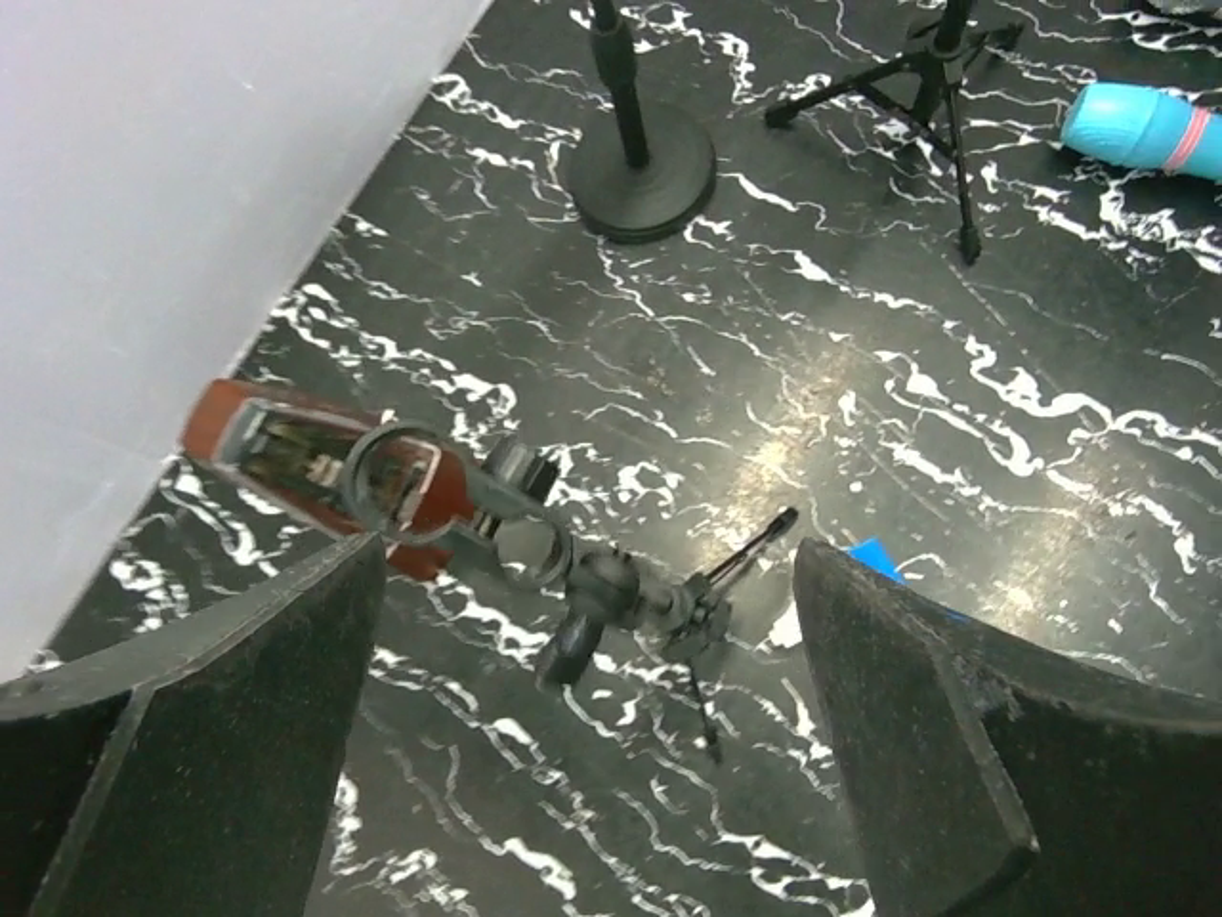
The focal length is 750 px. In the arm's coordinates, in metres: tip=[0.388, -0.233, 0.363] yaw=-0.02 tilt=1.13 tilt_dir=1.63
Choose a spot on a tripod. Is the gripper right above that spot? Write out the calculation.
Tripod: pixel (944, 48)
Where the gripper would land: (610, 573)
Gap right in the image ≈ 0.168 m
Gap up in the image ≈ 0.328 m
Image right, in the arm's axes = (cos(yaw), sin(yaw)) = (cos(-0.02), sin(-0.02)) = (1.000, -0.020)
Image up, in the arm's axes = (-sin(yaw), cos(yaw)) = (0.020, 1.000)
Move = gap right × image right + gap up × image up = 0.168 × (1.000, -0.020) + 0.328 × (0.020, 1.000) = (0.175, 0.325) m
New position = tip + move = (0.388, -0.233) + (0.175, 0.325) = (0.563, 0.092) m
Length of the move = √(0.175² + 0.325²) = 0.369 m
Lined up (within 0.02 m)? 0.369 ≥ 0.02, so no
